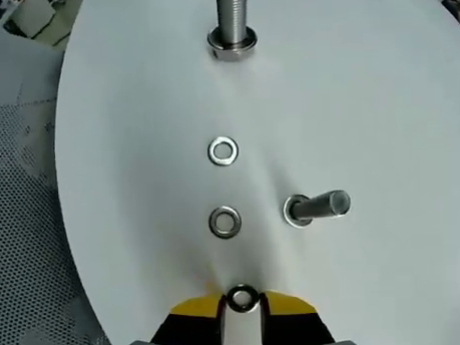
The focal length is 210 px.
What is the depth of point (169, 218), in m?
0.127
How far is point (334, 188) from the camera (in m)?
0.128
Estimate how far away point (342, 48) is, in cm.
14.2
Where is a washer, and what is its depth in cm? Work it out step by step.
Location: (221, 140)
Edge pixels: (207, 151), (238, 151)
Size in pixels = 238 - 207 = 31 px
Actual size ≈ 1.9 cm
Depth = focal length × actual size / size in pixels = 210 × 1.9 / 31 = 12.9 cm
